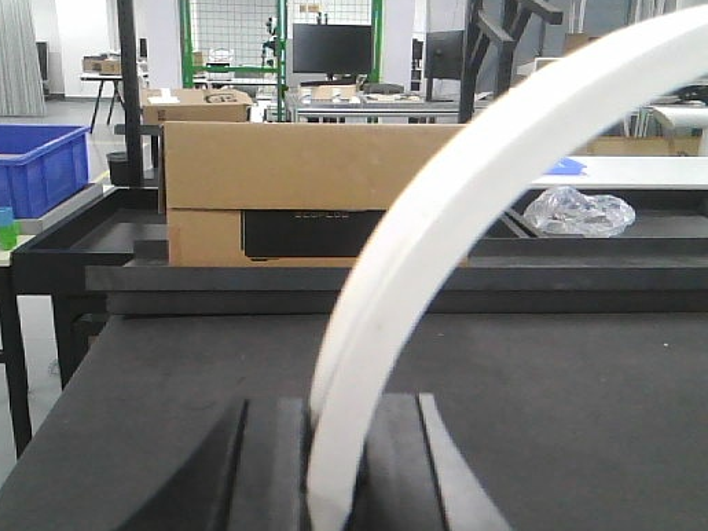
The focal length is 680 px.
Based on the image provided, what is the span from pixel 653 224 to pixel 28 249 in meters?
1.537

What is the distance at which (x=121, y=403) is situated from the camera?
2.508 ft

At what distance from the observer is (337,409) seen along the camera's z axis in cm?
8.6

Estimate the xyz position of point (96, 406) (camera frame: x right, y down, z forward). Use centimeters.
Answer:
(-28.9, 15.9, 75.7)

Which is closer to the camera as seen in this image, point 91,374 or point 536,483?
point 536,483

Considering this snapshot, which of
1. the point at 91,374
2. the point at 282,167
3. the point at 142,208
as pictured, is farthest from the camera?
the point at 142,208

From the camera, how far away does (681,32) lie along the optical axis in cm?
8.0

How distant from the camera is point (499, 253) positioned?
109.3cm

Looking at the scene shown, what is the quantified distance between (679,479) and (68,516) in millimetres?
562

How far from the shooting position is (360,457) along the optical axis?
0.291 ft

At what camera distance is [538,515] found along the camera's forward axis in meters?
0.621

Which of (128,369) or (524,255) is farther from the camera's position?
(524,255)

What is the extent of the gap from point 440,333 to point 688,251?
0.548 m

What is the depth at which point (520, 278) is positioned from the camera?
1015 millimetres

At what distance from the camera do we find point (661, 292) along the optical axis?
1.050 m

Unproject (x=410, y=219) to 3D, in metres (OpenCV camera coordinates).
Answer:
(0.007, -0.006, 0.083)

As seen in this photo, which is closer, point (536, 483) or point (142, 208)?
point (536, 483)

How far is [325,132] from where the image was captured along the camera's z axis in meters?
0.939

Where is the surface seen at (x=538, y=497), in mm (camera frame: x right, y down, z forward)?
(169, 213, 644)

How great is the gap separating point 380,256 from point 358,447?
0.079 feet

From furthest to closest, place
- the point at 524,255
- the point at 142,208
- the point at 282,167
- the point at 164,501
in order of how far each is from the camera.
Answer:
the point at 142,208 → the point at 524,255 → the point at 282,167 → the point at 164,501

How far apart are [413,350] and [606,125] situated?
84.0 centimetres

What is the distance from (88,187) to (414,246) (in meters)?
1.757
